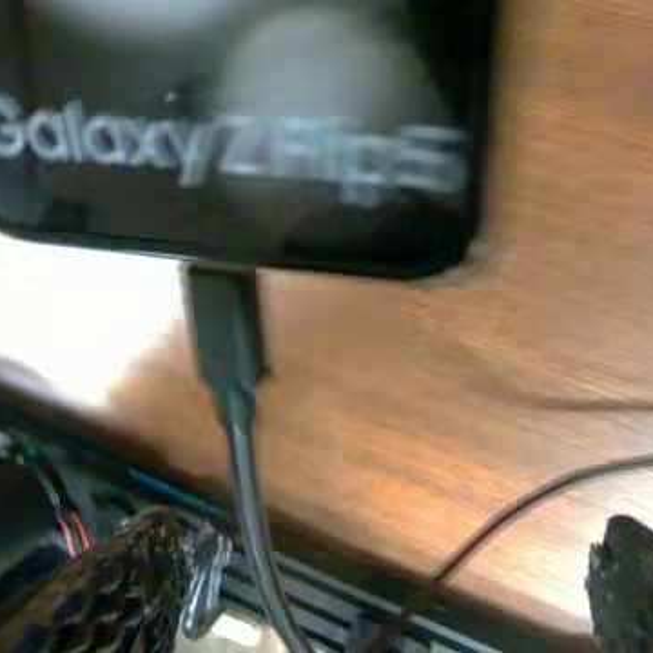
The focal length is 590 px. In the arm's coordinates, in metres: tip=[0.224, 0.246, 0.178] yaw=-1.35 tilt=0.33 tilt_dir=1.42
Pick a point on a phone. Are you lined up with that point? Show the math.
Phone: pixel (213, 126)
Where the gripper would land: (524, 280)
Offset right in the picture ≈ -0.017 m
Offset up in the picture ≈ 0.063 m
Picture right, in the arm's axes = (cos(yaw), sin(yaw)) = (cos(-1.35), sin(-1.35)) = (0.219, -0.976)
Picture up, in the arm's axes = (-sin(yaw), cos(yaw)) = (0.976, 0.219)
Move = offset right * picture right + offset up * picture up = -0.017 * (0.219, -0.976) + 0.063 * (0.976, 0.219) = (0.058, 0.030) m
New position = tip + move = (0.224, 0.246) + (0.058, 0.030) = (0.282, 0.276) m
Distance to move = sqrt(0.058^2 + 0.030^2) = 0.065 m
Lined up (within 0.02 m)? 0.065 >= 0.02, so no
